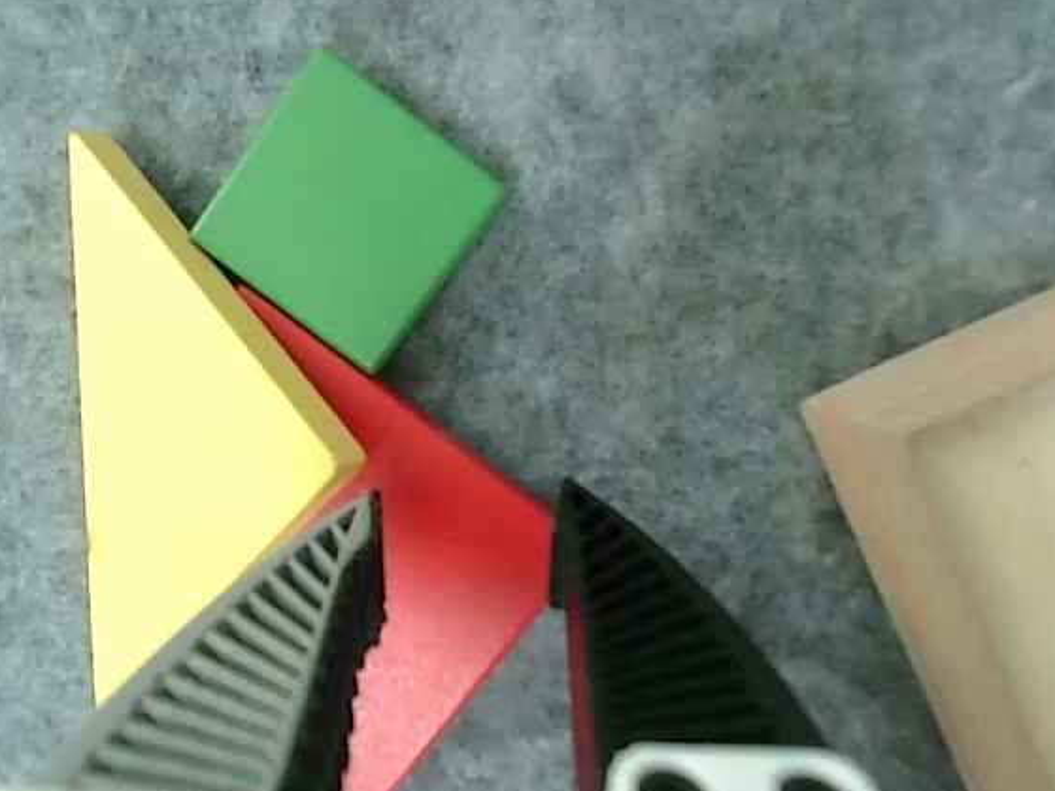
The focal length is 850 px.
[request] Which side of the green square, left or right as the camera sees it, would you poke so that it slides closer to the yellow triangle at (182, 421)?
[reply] right
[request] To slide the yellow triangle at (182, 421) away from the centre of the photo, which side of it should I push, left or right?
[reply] right
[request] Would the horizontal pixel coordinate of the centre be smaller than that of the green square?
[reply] no
